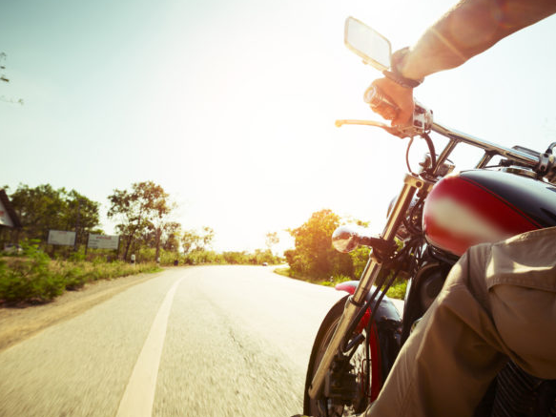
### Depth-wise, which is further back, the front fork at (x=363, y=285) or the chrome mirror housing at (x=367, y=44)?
It would be the front fork.

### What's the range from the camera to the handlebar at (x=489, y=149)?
Its depth is about 98.0 centimetres.

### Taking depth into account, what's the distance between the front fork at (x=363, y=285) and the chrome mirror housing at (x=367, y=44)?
~57.1 centimetres

